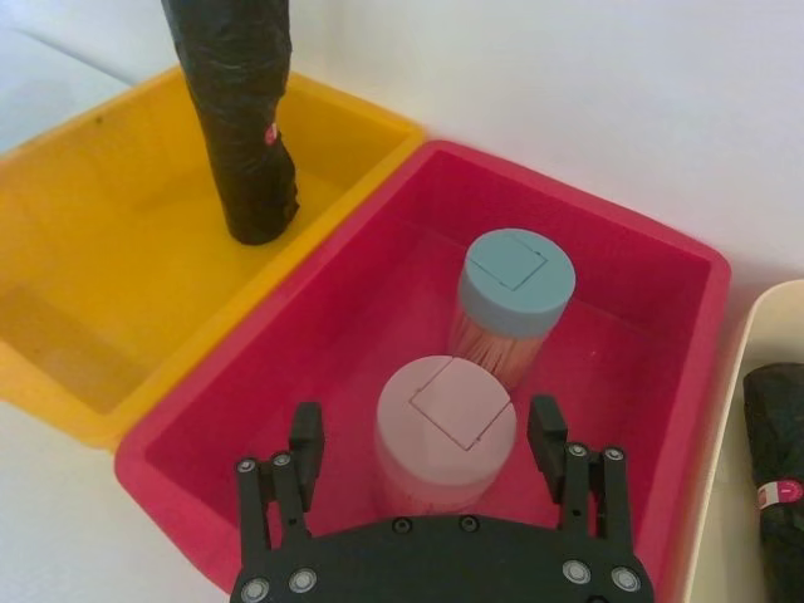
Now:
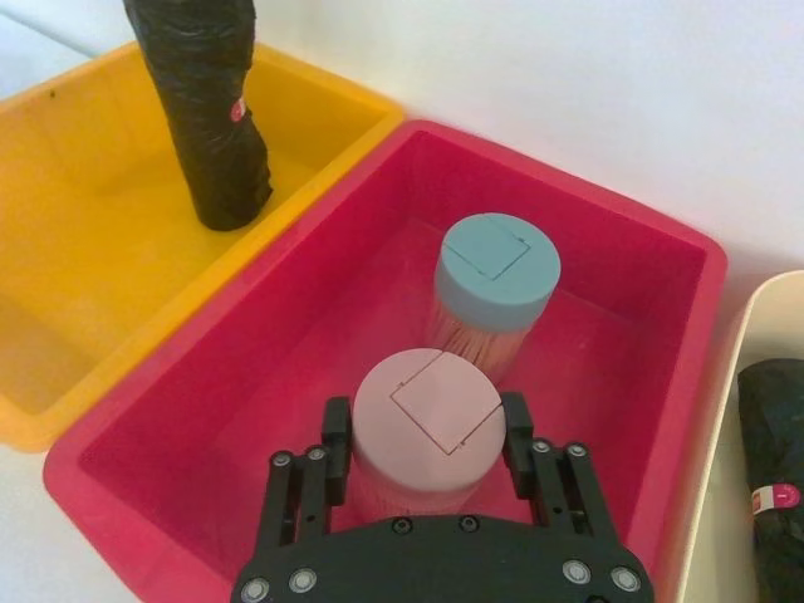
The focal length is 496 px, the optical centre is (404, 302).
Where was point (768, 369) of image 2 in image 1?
[771, 373]
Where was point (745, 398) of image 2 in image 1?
[750, 400]
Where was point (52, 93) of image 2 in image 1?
[98, 119]
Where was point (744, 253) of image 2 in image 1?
[747, 263]
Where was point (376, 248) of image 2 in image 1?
[398, 260]
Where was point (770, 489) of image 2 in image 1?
[775, 485]
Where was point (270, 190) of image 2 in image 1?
[297, 206]
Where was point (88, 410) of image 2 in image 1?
[150, 410]
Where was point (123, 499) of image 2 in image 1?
[185, 489]
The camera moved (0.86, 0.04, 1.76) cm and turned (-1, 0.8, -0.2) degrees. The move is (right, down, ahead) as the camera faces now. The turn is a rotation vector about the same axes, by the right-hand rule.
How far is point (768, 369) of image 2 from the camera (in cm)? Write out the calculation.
In image 1: (771, 373)
Lens distortion: small
With the camera's turn undone = (771, 373) rotated by (1, -0.8, 0.2) degrees = (759, 365)
Parallax in x = 759 - 768 = -9 px, too small to triangulate
Depth ≈ 24.3 cm
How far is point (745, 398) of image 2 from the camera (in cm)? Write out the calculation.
In image 1: (750, 400)
Lens distortion: small
With the camera's turn undone = (750, 400) rotated by (1, -0.8, 0.2) degrees = (738, 391)
Parallax in x = 738 - 745 = -7 px, too small to triangulate
Depth ≈ 24.5 cm
